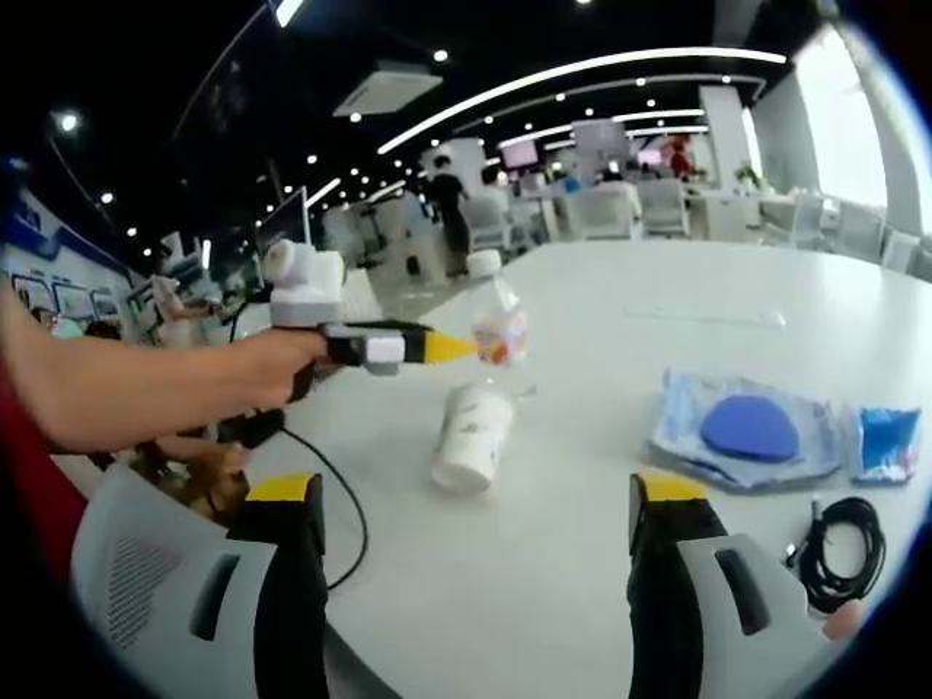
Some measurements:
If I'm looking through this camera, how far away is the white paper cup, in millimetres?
268 millimeters
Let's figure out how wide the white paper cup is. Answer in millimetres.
54 millimeters
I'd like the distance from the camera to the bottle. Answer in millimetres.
303 millimeters
